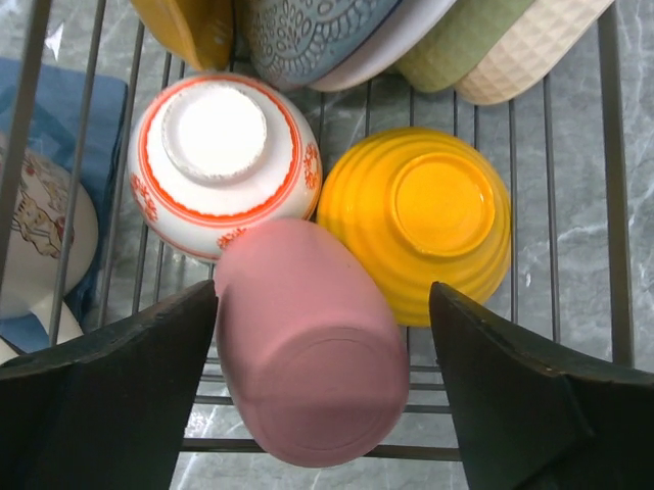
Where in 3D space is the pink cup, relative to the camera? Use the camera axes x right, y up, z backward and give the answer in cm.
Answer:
-0.6, -3.5, -11.7
